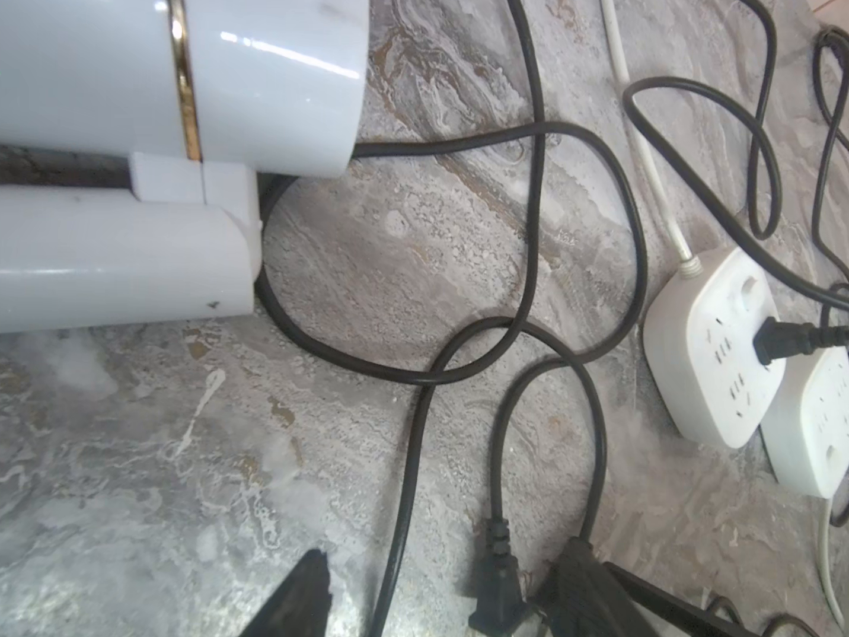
Relative to the gripper, where exactly is the light grey dryer at x=41, y=66: left/right, above/below, ahead/behind, in meters?
0.074 m left, 0.097 m up and 0.024 m forward in the gripper frame.

Which direction and how far sideways to align the fingertips with the loose plug at x=497, y=615, in meters?
0.021 m right.

By how much should the gripper move forward to bring its tips level with the loose plug at x=497, y=615, in meters?
I'd say 0.034 m.

on the wrist cam picture how far up or down is the loose plug at x=497, y=615 from where the fingers aim
(Unit: meters)
0.077 m down.

